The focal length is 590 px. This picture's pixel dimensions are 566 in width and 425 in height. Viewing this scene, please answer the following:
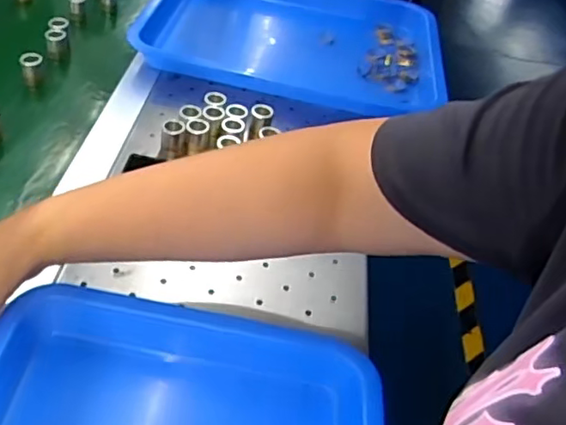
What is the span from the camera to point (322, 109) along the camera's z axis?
0.675 m

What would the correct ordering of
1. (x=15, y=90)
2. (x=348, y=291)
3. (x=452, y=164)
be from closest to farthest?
(x=452, y=164) → (x=348, y=291) → (x=15, y=90)

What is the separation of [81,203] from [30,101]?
315 millimetres

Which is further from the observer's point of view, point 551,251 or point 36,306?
point 36,306

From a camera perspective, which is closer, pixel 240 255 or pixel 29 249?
pixel 29 249

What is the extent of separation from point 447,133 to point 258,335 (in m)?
0.190

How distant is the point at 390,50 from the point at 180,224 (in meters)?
0.504

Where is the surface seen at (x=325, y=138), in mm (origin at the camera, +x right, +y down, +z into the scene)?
(28, -50, 394)

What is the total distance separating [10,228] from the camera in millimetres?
361

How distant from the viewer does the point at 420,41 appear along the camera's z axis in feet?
2.675

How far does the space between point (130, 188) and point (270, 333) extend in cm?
14.1

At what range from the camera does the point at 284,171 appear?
391 mm

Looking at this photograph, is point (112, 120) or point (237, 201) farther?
point (112, 120)

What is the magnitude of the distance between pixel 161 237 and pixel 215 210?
4.1cm

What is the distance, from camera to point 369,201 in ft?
1.302

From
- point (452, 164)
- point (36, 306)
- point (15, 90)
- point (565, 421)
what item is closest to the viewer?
point (565, 421)

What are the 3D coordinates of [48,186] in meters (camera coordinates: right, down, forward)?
(-0.217, -0.024, 0.526)

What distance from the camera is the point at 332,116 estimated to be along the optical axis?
0.680 metres

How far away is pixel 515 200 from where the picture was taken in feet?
0.984

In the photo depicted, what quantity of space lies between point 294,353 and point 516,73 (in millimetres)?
2289

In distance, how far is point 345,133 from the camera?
39.8cm

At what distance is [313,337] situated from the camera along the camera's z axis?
0.428 m

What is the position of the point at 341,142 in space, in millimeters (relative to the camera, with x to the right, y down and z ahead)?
(38, -47, 392)
